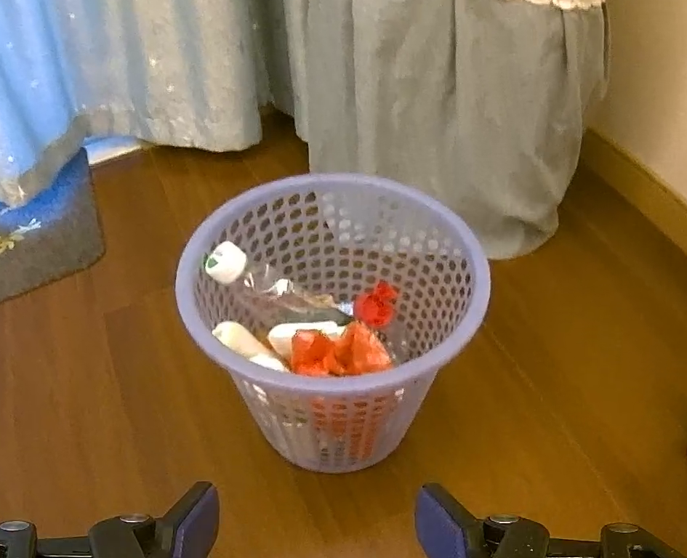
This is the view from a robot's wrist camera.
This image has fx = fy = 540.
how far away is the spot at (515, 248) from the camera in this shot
about 73.6 cm
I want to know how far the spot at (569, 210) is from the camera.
about 82.9 cm
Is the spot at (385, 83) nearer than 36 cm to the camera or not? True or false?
false
